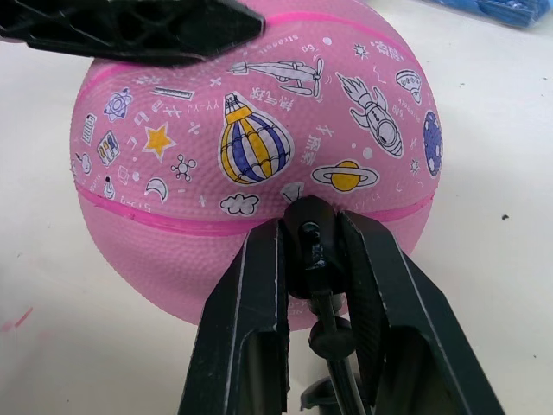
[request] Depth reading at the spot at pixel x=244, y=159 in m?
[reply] 0.091 m
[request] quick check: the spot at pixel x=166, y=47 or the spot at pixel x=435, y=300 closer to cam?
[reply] The spot at pixel x=435, y=300
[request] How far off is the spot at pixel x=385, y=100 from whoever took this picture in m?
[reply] 0.104 m
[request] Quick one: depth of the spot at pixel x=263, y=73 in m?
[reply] 0.093 m
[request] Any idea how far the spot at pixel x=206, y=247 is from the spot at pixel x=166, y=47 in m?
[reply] 0.059 m
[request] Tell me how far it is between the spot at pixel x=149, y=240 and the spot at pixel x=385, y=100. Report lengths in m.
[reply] 0.085 m
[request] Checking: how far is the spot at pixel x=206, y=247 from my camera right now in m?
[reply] 0.100 m
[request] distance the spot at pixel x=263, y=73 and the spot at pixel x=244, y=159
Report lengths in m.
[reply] 0.024 m
